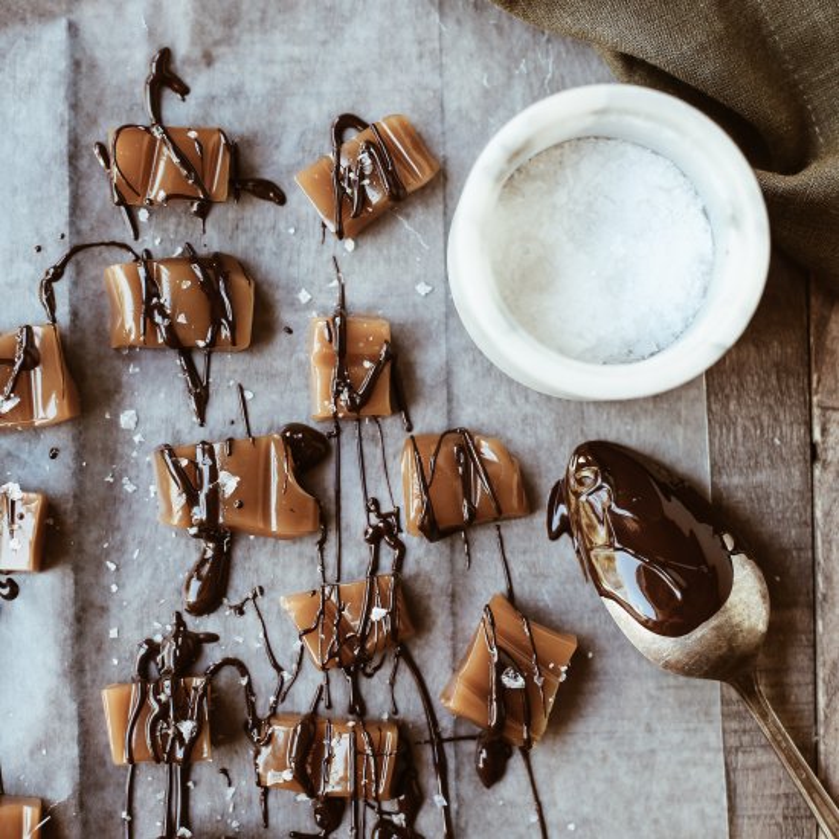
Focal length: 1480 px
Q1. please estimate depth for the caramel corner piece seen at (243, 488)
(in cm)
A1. Roughly 34.9 cm

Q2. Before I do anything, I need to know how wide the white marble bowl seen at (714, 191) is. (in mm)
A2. Roughly 70 mm

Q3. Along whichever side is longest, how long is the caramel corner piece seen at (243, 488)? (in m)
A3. Roughly 0.038 m

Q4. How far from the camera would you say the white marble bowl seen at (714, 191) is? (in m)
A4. Roughly 0.321 m

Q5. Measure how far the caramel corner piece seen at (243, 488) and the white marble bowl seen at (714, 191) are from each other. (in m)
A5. Roughly 0.127 m

